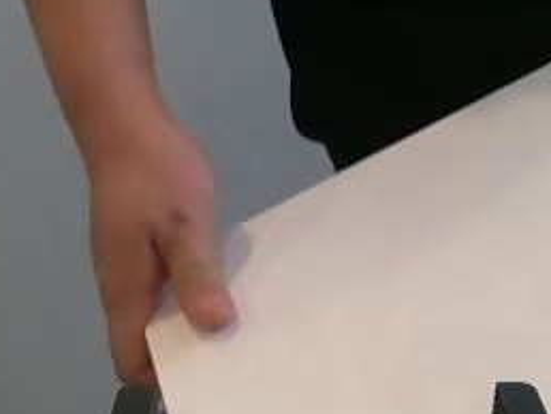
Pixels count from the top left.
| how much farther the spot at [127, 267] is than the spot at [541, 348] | 102 millimetres |
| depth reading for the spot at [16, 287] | 1318 millimetres |
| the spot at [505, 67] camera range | 502 millimetres |
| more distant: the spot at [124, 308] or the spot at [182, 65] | the spot at [182, 65] |
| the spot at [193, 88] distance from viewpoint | 1302 millimetres |
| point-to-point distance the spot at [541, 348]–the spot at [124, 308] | 188 millimetres |
